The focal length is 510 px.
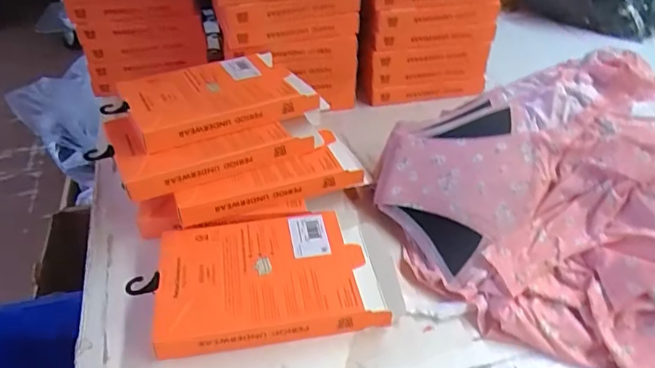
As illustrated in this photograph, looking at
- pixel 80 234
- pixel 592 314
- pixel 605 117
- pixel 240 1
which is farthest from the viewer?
pixel 80 234

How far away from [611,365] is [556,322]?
0.05 meters

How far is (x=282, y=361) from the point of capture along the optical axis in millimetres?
416

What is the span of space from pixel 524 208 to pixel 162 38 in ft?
1.86

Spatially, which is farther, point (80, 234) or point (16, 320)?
point (80, 234)

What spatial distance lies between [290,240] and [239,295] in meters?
0.07

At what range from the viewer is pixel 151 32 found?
0.76 meters

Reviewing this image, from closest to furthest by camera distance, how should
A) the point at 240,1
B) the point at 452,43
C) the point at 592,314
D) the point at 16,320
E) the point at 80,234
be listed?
the point at 592,314 < the point at 240,1 < the point at 452,43 < the point at 16,320 < the point at 80,234

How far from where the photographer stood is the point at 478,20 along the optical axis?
0.71 meters

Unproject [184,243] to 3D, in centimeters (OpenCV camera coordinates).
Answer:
(-13.6, 5.7, 48.7)

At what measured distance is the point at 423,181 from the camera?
51.6 centimetres

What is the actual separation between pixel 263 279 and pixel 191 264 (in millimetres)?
67

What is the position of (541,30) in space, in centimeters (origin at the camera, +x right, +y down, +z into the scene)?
(43.6, -31.2, 104.5)

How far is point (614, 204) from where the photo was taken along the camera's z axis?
452 mm

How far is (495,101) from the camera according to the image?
0.55 meters

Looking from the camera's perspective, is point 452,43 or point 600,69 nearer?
point 600,69

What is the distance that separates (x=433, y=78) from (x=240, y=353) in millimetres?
482

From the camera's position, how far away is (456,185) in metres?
0.50

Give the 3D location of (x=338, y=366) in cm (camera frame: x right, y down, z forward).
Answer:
(0.9, 14.5, 41.0)

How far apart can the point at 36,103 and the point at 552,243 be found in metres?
1.09

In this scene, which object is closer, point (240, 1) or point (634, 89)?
point (634, 89)

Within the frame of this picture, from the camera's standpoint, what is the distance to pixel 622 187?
45.1cm

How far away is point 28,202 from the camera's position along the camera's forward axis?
71.03 inches
